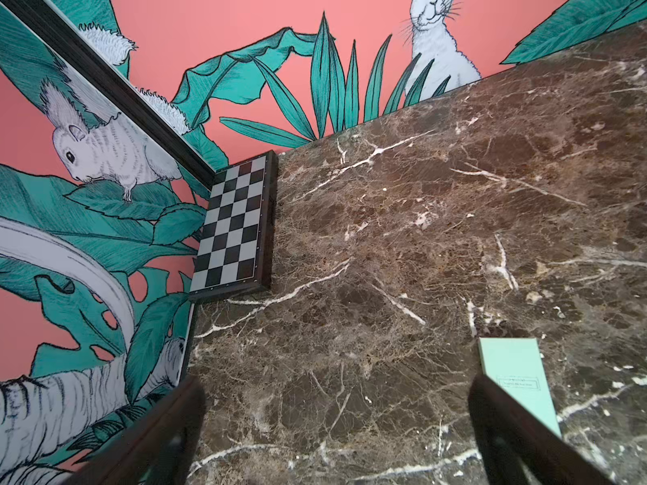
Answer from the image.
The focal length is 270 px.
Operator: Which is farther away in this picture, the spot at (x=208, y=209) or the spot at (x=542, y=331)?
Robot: spot at (x=208, y=209)
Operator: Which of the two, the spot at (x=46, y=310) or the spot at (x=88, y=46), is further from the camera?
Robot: spot at (x=88, y=46)
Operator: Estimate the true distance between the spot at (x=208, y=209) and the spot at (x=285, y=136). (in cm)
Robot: 21.9
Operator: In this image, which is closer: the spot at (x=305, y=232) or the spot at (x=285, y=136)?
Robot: spot at (x=305, y=232)
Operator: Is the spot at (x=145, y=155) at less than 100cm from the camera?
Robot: yes
